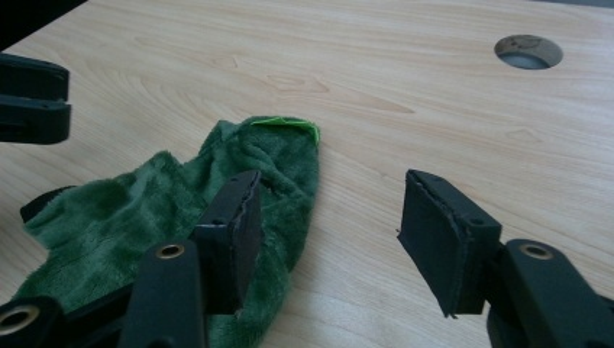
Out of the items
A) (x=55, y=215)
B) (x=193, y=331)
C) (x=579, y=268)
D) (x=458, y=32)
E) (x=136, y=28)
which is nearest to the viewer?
(x=193, y=331)

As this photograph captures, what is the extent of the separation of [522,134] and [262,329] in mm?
207

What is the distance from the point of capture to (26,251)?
209mm

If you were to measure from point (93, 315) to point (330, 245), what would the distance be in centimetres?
13.6

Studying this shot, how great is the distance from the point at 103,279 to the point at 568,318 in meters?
0.194

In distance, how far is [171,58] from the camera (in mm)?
332

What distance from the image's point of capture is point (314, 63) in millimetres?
294

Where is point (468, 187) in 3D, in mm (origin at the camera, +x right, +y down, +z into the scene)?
(101, 9, 195)

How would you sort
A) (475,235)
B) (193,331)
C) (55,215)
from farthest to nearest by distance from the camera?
(55,215)
(475,235)
(193,331)

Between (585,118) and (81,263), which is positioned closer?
(81,263)

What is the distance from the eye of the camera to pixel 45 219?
0.189 metres

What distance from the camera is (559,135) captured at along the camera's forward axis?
0.686 feet

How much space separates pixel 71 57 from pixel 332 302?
15.91 inches

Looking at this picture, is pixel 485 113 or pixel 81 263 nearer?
pixel 81 263

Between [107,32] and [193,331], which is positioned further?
[107,32]

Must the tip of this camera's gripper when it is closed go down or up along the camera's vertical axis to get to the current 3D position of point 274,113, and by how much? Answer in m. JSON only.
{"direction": "up", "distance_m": 0.056}

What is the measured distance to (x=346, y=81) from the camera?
0.272m

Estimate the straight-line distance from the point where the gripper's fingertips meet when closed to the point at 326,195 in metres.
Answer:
0.094

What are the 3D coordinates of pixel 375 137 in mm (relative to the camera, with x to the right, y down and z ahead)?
(51, -27, 230)

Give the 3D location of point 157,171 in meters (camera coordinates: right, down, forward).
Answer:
(-0.101, -0.001, 0.213)

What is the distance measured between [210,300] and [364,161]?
0.162 meters

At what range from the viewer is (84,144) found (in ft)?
0.877

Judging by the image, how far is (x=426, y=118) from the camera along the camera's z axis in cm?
23.4

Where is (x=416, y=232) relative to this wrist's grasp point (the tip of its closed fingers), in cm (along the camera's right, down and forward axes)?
(2.4, 1.1, -1.8)

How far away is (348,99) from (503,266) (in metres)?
0.207

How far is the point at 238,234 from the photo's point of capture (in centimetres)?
7.4

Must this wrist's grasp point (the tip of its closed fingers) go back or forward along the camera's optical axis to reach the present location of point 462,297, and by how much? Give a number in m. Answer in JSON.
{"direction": "back", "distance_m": 0.038}
